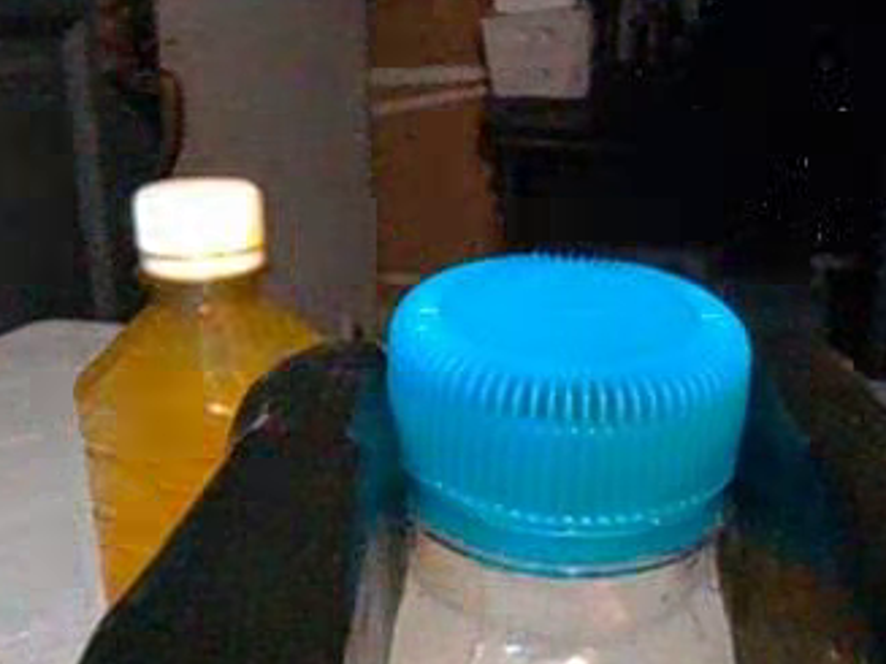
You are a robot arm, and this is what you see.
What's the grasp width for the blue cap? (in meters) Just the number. 0.026
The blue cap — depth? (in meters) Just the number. 0.077
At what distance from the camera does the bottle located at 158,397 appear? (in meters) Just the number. 0.250
